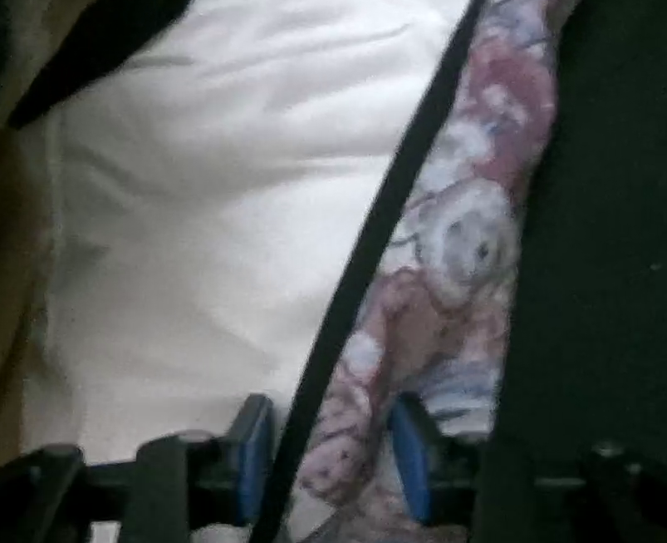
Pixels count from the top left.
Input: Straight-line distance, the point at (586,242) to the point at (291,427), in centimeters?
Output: about 10.5 cm
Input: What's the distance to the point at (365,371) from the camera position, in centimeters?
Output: about 14.7 cm
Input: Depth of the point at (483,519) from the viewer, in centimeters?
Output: about 7.6 cm
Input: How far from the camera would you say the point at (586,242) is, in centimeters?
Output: about 17.8 cm
